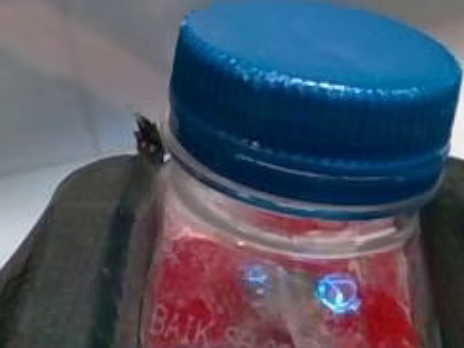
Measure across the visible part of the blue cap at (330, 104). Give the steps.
True size ≈ 2.8 cm
Endpoints: (172, 73), (450, 129)
Size in pixels = √((450 - 172)² + (129 - 73)²) = 284 px
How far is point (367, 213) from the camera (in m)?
0.074
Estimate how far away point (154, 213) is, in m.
0.081
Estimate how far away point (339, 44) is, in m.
0.079
